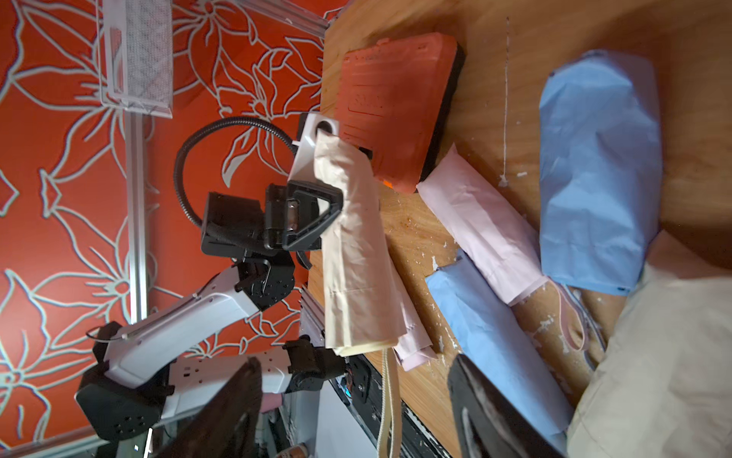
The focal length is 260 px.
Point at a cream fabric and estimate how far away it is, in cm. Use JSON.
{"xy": [364, 320], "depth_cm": 18.4}
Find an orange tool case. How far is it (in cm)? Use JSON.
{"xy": [400, 75], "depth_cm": 36.4}
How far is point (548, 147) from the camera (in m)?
0.21
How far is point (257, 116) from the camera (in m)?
0.70
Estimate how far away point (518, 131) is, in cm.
27.8
